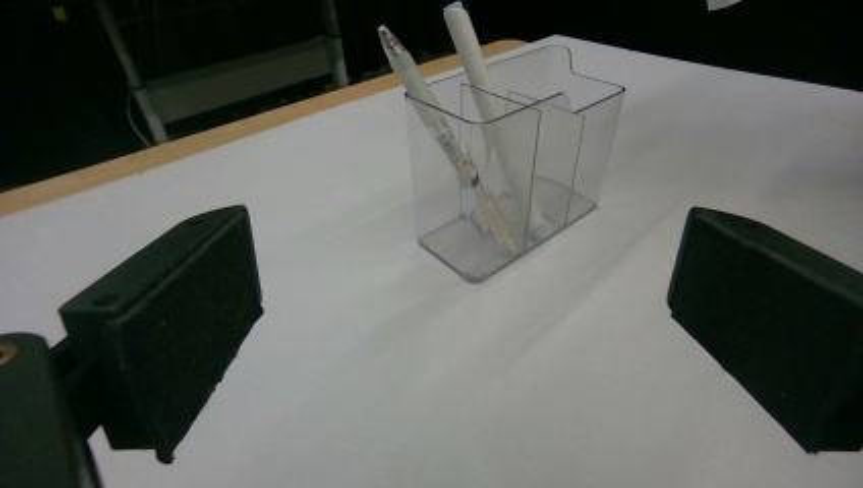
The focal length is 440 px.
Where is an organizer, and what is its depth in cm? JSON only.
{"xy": [538, 151], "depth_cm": 23.5}
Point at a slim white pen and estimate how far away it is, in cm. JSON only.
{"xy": [489, 104], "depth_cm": 24.6}
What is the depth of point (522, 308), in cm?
24.6
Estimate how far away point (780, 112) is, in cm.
42.9
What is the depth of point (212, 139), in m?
0.482
